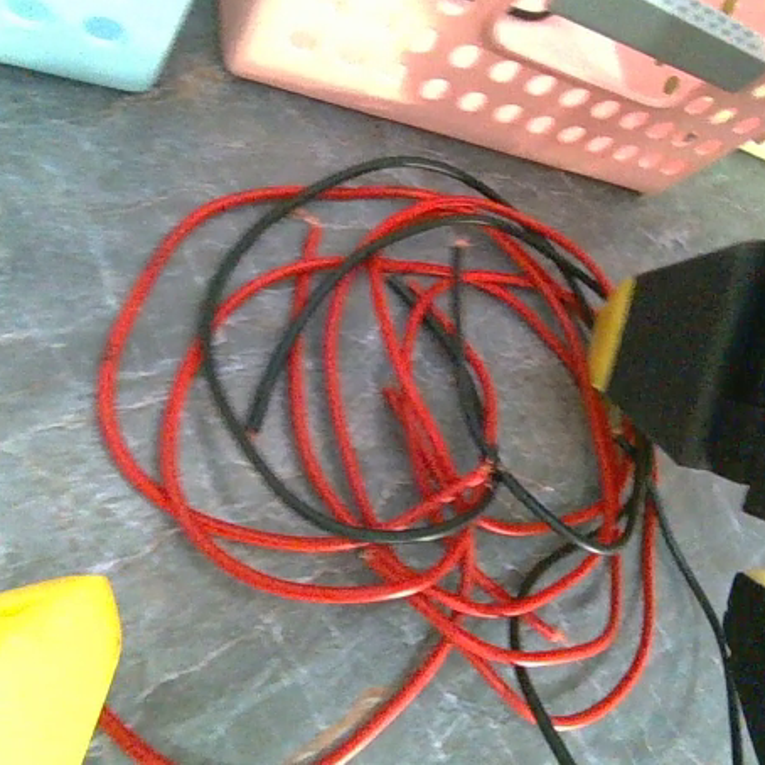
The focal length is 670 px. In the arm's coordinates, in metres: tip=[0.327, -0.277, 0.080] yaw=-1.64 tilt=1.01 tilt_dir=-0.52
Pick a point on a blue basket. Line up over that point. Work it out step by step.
Blue basket: at (29, 7)
Spot straight below the gripper: (246, 623)
Error right in the picture ≈ -0.069 m
Error up in the picture ≈ 0.116 m
Picture right, in the arm's axes = (cos(yaw), sin(yaw)) = (cos(-1.64), sin(-1.64)) = (-0.069, -0.998)
Picture up, in the arm's axes = (-sin(yaw), cos(yaw)) = (0.998, -0.069)
Move = error right · picture right + error up · picture up = -0.069 · (-0.069, -0.998) + 0.116 · (0.998, -0.069) = (0.121, 0.061) m
Goal = tip + move = (0.327, -0.277) + (0.121, 0.061) = (0.448, -0.216) m
Distance to move = √(0.121² + 0.061²) = 0.136 m
Lined up before the move (within 0.02 m)? 0.136 ≥ 0.02, so no
